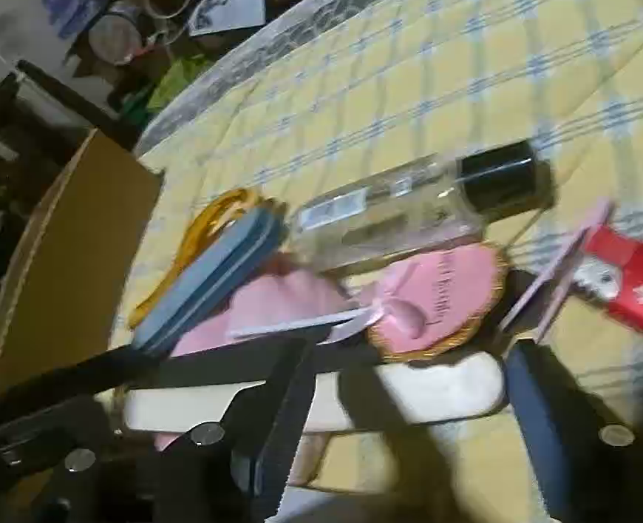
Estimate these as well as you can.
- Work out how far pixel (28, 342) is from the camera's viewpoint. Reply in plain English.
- Pixel (28, 342) lies at roughly 293 mm from the camera.
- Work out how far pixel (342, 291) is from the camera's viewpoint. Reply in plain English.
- Pixel (342, 291) lies at roughly 176 mm from the camera.
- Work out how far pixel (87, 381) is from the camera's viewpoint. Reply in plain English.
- Pixel (87, 381) lies at roughly 213 mm from the camera.
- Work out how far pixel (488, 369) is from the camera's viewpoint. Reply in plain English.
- Pixel (488, 369) lies at roughly 117 mm from the camera.
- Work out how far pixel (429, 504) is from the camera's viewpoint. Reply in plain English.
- Pixel (429, 504) lies at roughly 119 mm from the camera.
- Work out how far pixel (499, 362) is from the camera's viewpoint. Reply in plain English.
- Pixel (499, 362) lies at roughly 119 mm from the camera.
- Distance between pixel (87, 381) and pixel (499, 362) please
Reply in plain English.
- From pixel (87, 381) to pixel (499, 362) it is 202 mm.
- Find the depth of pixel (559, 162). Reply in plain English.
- The depth at pixel (559, 162) is 137 mm.
